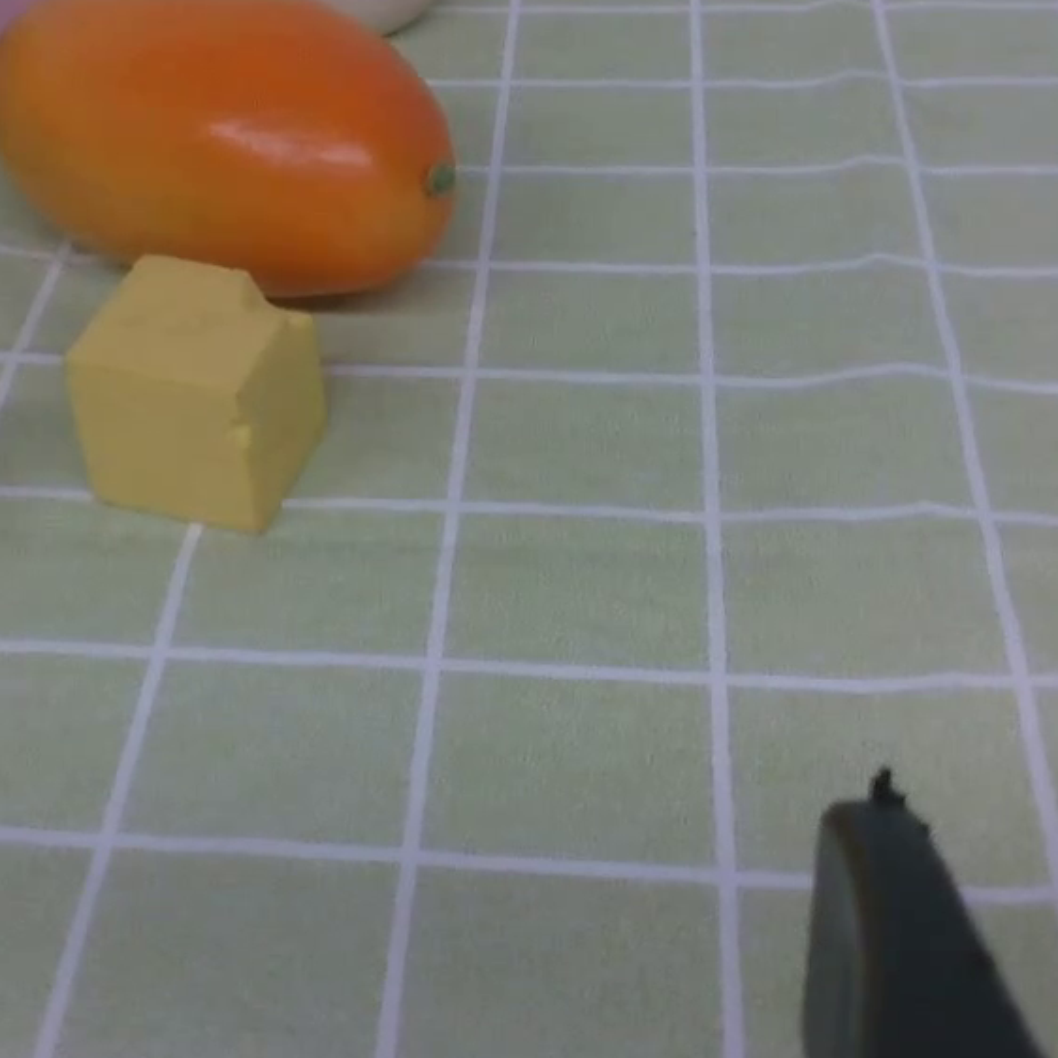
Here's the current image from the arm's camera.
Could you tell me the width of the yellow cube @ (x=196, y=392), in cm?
About 5.3 centimeters.

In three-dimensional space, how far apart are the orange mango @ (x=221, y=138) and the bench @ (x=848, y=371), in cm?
About 13.4 centimeters.

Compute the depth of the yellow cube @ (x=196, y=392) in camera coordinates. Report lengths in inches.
About 11.8 inches.

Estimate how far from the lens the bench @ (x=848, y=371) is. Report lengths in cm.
About 34.3 centimeters.

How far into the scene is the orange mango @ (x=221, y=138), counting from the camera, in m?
About 0.338 meters.

